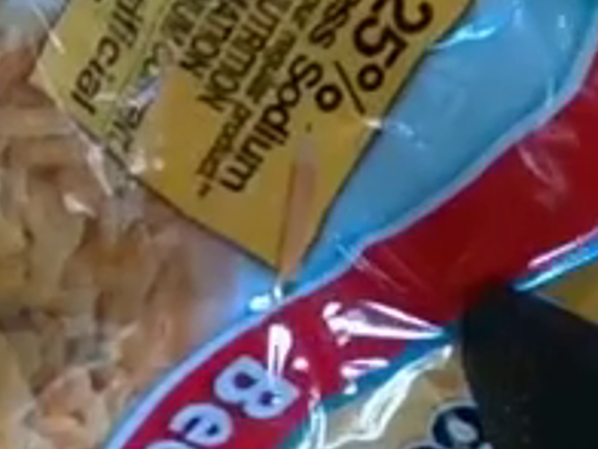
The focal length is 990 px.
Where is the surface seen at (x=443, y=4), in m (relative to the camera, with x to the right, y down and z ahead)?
(0.013, -0.020, 0.094)

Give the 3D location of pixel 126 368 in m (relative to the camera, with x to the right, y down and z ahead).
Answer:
(-0.018, 0.015, 0.104)

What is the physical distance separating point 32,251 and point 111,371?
15 mm

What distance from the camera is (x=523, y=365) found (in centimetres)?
10.3

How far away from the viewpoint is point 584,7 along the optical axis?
3.76 inches

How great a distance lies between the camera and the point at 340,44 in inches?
3.73

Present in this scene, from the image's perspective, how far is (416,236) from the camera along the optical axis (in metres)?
0.101

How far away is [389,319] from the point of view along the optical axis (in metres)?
0.104

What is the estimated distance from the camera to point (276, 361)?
0.341 feet

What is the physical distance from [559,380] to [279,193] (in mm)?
31

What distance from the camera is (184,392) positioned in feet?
0.343

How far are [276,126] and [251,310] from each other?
1.9cm

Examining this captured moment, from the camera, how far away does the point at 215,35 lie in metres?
0.095

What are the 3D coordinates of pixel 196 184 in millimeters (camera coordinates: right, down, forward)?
(-10, -4, 98)

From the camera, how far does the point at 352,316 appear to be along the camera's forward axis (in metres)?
0.103

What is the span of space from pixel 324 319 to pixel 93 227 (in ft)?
0.083
